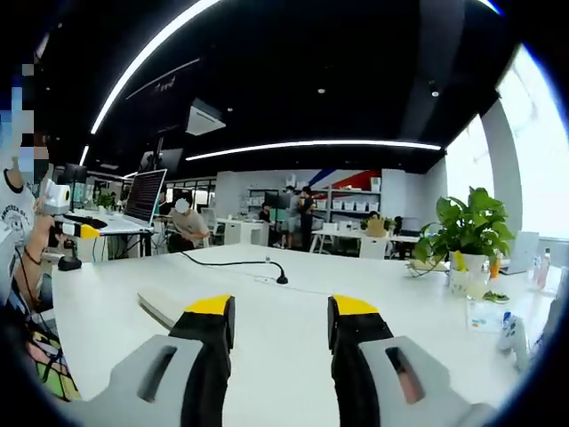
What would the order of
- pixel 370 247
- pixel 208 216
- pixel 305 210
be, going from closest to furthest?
pixel 370 247 → pixel 208 216 → pixel 305 210

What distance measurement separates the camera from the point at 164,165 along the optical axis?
1654 mm

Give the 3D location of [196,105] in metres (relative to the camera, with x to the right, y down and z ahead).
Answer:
(-1.317, -1.651, 2.313)

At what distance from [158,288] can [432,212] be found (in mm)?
4714

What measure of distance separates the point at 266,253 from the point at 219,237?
2804 millimetres

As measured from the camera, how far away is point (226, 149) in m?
4.218

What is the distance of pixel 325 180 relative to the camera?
492.9cm

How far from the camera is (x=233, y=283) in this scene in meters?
0.513

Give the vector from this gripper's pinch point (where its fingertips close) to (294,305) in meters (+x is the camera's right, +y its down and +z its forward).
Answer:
(0.019, 0.163, 0.277)

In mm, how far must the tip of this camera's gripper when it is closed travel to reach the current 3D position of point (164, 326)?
281

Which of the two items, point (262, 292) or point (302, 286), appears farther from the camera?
point (302, 286)

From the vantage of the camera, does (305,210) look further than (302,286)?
Yes

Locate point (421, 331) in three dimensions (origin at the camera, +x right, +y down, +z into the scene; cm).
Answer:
(27.7, 23.4, 23.7)

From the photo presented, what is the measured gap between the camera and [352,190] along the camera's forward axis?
4.623m

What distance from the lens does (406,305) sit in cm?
36.4

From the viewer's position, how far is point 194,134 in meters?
3.252

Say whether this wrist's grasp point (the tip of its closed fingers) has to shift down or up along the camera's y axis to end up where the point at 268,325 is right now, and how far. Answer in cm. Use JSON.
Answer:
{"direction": "down", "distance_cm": 15.7}

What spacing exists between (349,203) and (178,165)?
4105mm

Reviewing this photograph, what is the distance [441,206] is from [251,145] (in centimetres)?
401.2

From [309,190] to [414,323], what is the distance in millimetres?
4697

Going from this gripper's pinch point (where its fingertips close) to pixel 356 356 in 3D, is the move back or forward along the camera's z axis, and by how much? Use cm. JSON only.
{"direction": "back", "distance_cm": 7.6}

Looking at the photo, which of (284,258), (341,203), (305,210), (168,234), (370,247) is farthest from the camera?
(341,203)

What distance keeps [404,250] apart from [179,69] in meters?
3.546

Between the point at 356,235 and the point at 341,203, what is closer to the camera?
the point at 356,235

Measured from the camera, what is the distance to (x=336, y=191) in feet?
15.741

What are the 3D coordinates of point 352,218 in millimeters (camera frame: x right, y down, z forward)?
(1799, 132, 4564)

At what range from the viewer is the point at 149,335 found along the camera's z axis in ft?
0.640
